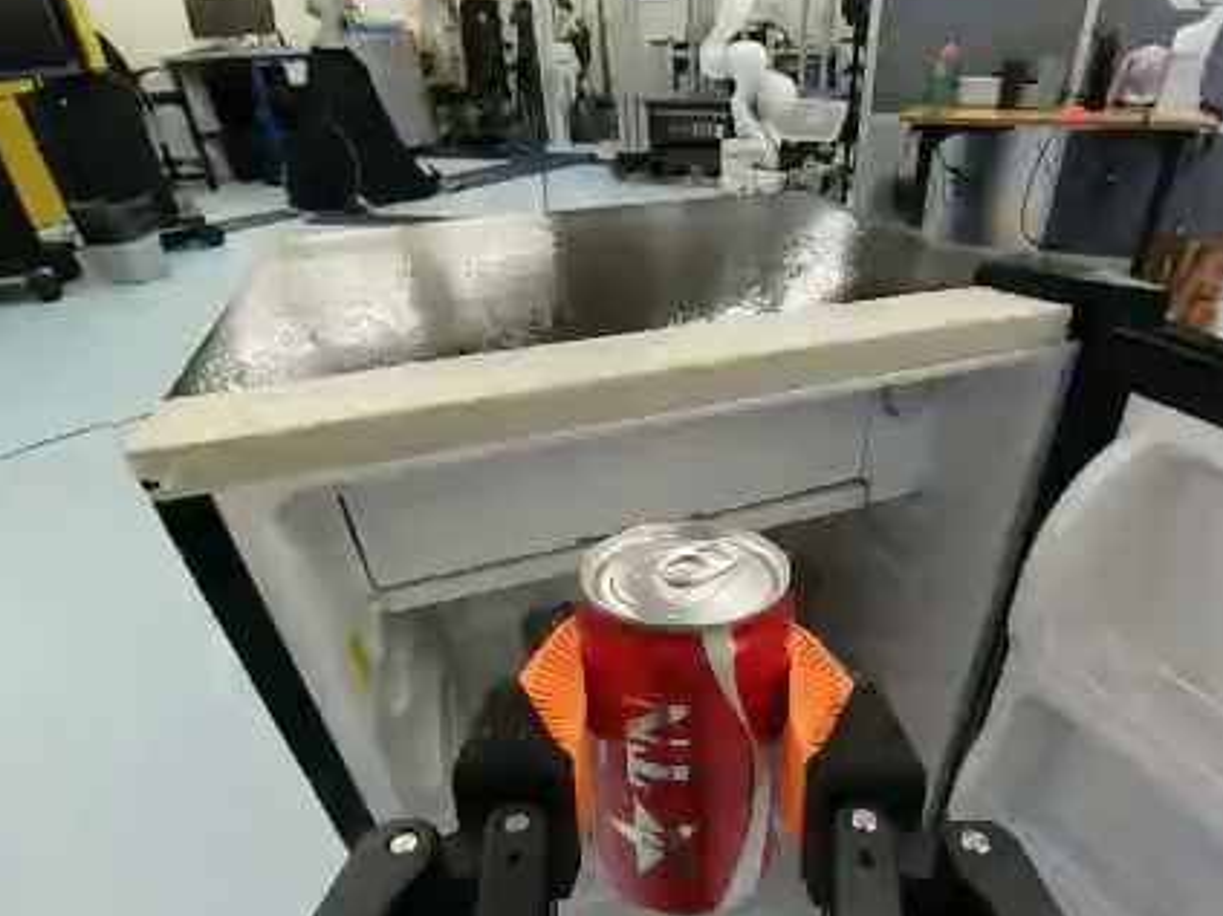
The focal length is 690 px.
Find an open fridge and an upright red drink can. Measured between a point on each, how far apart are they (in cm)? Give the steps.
Open fridge: at (614, 408), depth: about 30.5 cm
Upright red drink can: at (683, 752), depth: about 16.9 cm
Difference across the image: about 11.6 cm
Depth difference = 30.5 - 16.9 = 13.6 cm
Distance = sqrt(difference across the image^2 + depth difference^2) = sqrt(11.6^2 + 13.6^2) = 17.9 cm
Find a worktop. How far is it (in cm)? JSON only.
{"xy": [1016, 119], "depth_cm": 248.1}
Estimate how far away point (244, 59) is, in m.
4.727
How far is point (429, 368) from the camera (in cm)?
30.5
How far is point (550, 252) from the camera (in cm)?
47.0
